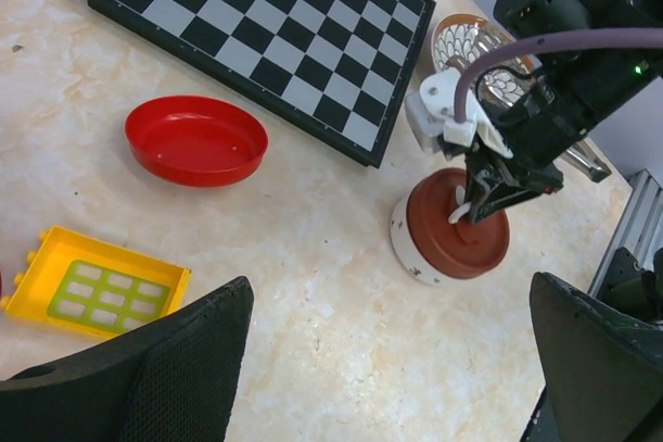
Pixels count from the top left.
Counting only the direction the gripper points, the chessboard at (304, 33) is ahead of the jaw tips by 414mm.
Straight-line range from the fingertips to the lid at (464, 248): 316mm.
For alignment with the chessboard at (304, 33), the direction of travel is left.
